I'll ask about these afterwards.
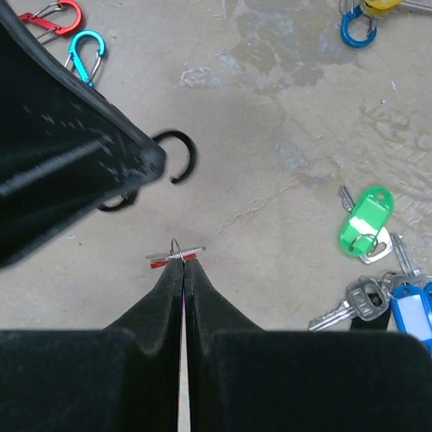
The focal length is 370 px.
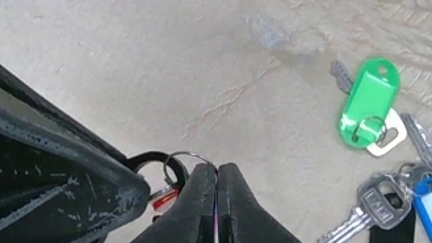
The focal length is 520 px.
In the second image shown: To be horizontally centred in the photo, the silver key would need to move left.
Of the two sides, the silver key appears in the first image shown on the right.
